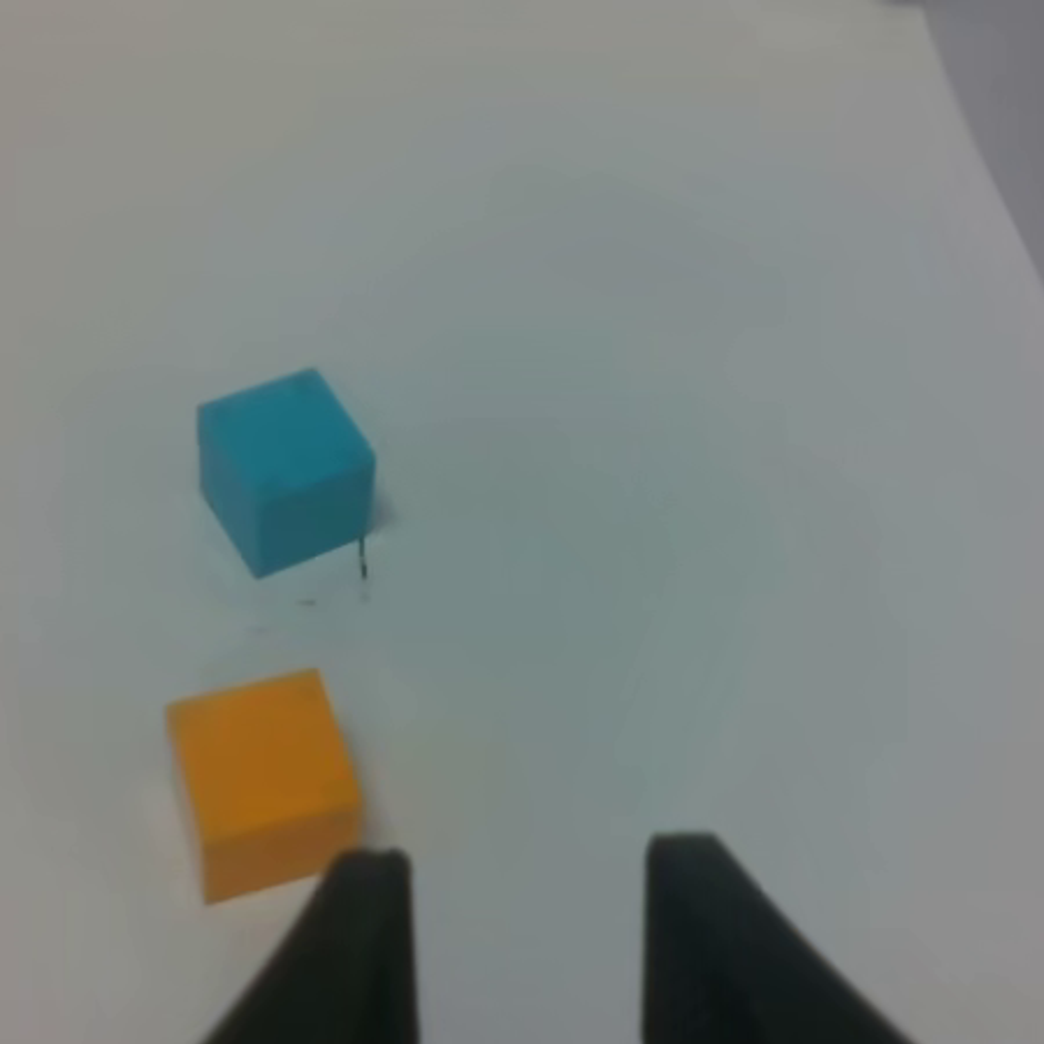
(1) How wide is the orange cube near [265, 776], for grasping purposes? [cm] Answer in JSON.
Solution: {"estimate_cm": 4.1}
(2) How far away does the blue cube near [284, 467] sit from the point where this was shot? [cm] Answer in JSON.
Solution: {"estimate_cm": 41.1}
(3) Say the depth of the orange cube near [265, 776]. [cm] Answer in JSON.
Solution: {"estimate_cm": 35.3}
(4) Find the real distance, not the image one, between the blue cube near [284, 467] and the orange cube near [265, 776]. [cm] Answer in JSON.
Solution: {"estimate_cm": 10.1}
